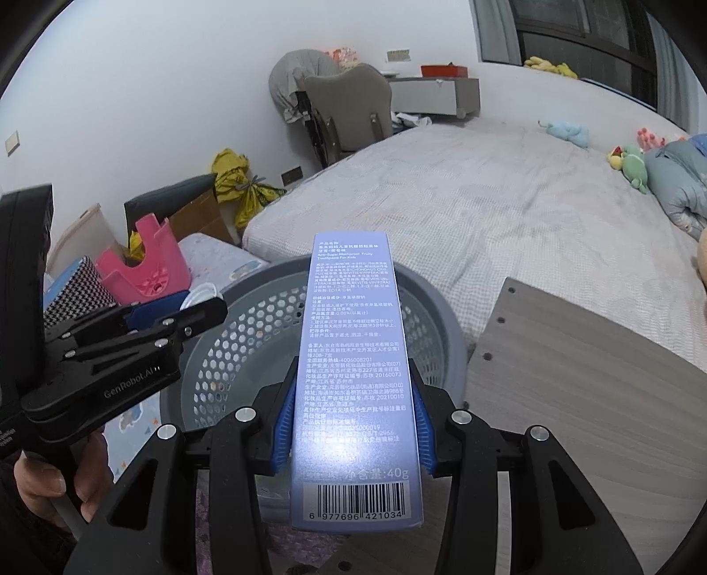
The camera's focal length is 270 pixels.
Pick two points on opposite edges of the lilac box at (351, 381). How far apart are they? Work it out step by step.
Physical size ≈ 4.2 cm
Opposite edges: (296, 383), (410, 380)
Size in pixels = √((410 - 296)² + (383 - 380)²) = 114 px
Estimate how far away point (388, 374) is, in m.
0.098
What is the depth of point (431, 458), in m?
0.069
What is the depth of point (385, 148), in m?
0.899
